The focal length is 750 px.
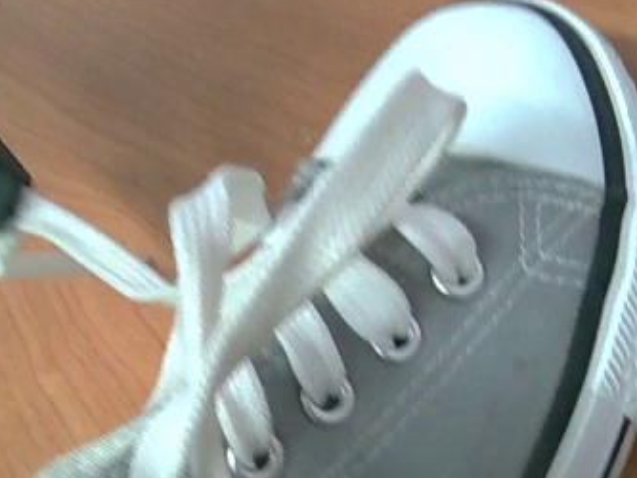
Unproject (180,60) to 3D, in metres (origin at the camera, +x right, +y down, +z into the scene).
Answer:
(-0.059, -0.076, 0.326)

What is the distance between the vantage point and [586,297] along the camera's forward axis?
13.9 centimetres

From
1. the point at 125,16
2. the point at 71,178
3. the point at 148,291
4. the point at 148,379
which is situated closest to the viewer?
the point at 148,291

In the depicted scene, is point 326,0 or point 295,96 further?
point 326,0

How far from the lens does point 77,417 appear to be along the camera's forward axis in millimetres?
234

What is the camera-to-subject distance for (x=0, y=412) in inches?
10.07

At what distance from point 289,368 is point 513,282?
4.4 centimetres

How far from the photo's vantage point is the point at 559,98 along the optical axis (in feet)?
0.515

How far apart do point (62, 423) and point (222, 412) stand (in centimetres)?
13.7

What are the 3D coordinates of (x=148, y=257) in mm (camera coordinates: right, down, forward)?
(-60, 6, 262)

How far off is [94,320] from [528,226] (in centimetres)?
16.7

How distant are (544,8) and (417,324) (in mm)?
85

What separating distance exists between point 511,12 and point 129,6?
259 mm

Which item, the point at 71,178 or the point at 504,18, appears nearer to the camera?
the point at 504,18

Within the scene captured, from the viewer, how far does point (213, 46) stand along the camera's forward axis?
0.319 metres

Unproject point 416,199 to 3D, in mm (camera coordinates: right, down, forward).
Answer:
(18, -7, 147)

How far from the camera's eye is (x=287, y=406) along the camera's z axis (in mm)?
128

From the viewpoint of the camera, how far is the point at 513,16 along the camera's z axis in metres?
0.174

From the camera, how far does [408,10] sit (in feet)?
0.865

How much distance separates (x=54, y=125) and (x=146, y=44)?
0.058m

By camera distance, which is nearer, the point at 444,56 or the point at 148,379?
the point at 444,56

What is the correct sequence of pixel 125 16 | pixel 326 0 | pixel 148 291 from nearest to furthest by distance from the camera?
pixel 148 291 → pixel 326 0 → pixel 125 16

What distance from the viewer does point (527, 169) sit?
0.487 ft
